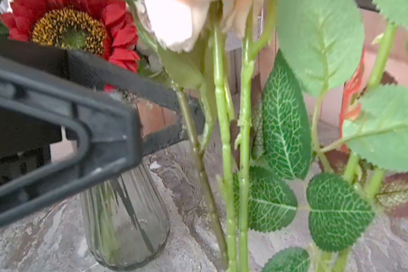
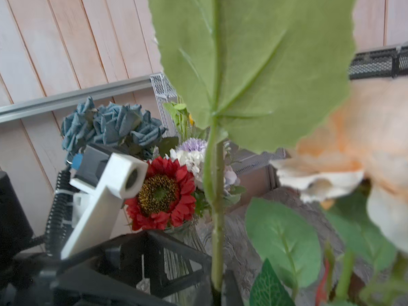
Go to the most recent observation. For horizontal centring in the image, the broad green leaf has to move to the left.
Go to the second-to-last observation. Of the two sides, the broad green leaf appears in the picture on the right.
